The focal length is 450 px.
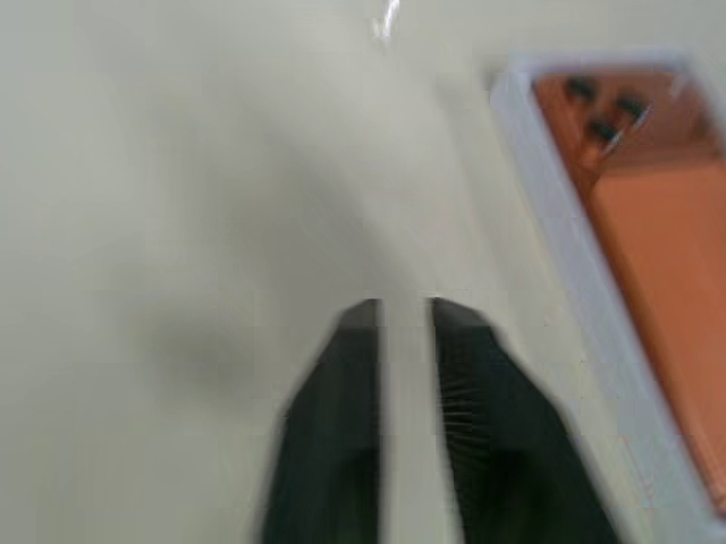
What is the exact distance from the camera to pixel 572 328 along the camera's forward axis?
0.545ft

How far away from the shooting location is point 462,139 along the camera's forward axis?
190 millimetres

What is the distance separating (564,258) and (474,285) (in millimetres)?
36

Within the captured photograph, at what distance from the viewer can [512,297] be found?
0.17m

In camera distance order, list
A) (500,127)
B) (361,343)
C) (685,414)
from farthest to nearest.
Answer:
(500,127), (685,414), (361,343)

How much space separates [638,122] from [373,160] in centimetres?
10.6

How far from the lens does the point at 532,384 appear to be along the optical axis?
7.0 cm

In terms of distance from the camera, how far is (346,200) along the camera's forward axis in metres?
0.17

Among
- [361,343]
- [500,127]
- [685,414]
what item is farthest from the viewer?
[500,127]

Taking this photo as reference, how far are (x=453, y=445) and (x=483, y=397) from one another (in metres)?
0.01

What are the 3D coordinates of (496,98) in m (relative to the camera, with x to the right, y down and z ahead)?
(0.058, -0.076, 0.192)

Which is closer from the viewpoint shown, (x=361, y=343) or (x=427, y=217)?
(x=361, y=343)

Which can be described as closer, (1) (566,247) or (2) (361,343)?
(2) (361,343)

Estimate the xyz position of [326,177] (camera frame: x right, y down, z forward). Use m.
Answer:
(-0.014, -0.037, 0.171)

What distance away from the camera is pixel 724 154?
0.18 m

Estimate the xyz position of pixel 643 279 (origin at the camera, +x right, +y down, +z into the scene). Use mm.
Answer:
(95, 2, 150)

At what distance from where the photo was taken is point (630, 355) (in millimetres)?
145

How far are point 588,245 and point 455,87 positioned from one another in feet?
0.30

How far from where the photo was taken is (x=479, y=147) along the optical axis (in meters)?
0.19

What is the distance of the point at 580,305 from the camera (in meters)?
0.16

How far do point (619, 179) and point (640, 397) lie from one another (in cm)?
7.8

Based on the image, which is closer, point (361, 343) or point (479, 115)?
point (361, 343)

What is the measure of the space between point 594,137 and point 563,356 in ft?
0.27
